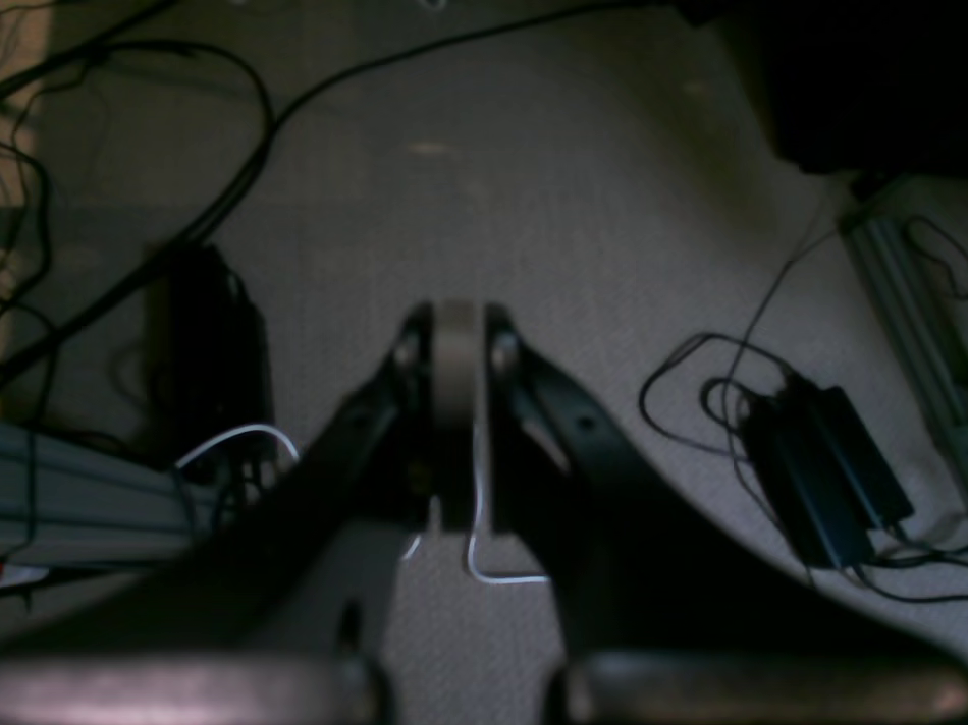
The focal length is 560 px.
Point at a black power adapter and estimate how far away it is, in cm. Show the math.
Location: (832, 490)
Endpoints: (770, 502), (873, 442)
Size in the image = √((873 - 770)² + (502 - 442)²) = 119 px
Physical size ≈ 17.4 cm
Depth = focal length · physical size / size in the image = 560 · 17.4 / 119 = 81.9 cm
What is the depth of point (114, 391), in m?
0.715
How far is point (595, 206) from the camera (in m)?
0.888
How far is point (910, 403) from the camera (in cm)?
87.1
